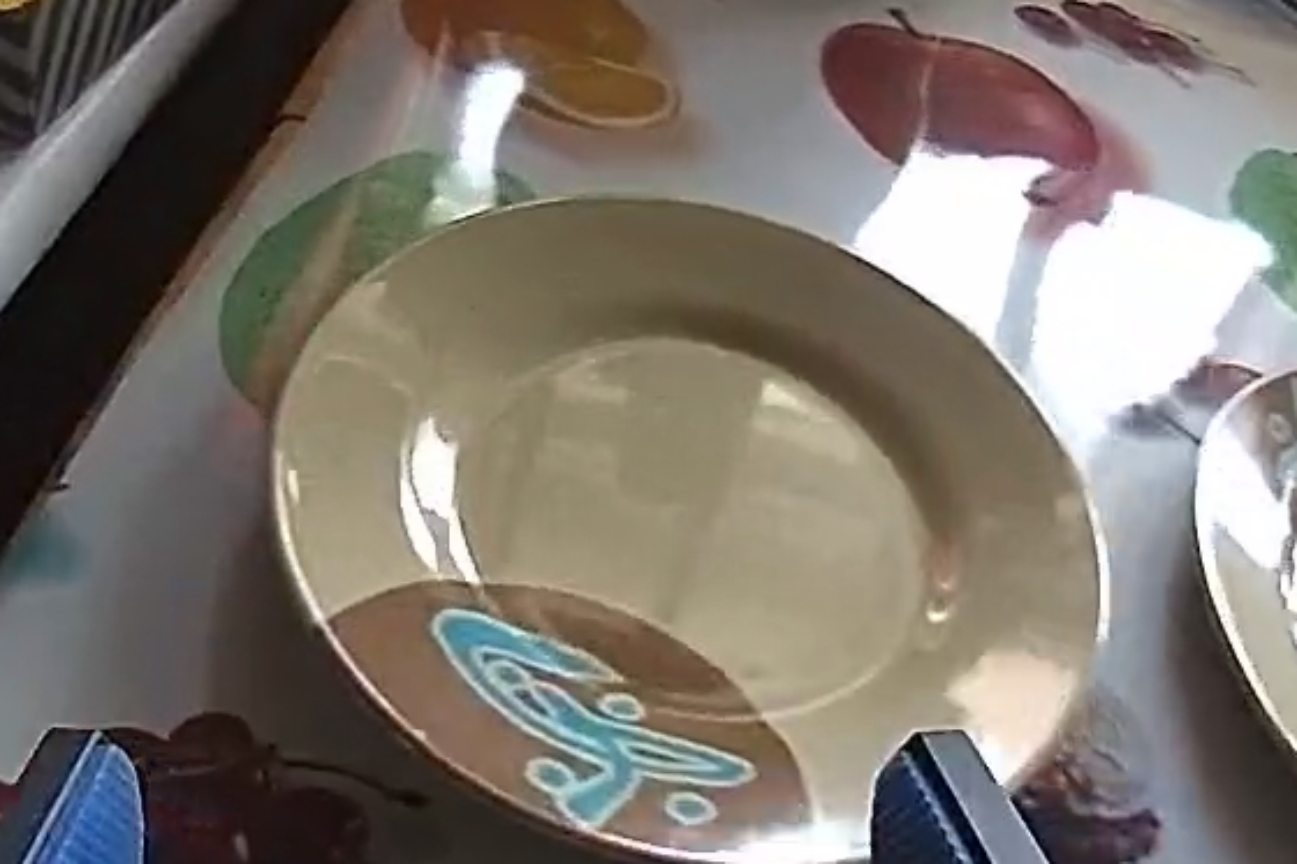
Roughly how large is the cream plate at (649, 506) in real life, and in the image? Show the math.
Actual size ≈ 14.5 cm
Edges: (306, 343), (1062, 721)
Size in pixels = √((1062 - 306)² + (721 - 343)²) = 845 px
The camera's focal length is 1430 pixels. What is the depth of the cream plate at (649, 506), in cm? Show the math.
Distance = focal length · actual size / size in pixels = 1430 · 14.5 / 845 = 24.5 cm
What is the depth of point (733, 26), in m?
0.383
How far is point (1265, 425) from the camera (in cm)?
28.0
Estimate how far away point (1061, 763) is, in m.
0.229
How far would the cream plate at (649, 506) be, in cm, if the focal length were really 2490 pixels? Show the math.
Distance = focal length · actual size / size in pixels = 2490 · 14.5 / 845 = 42.7 cm
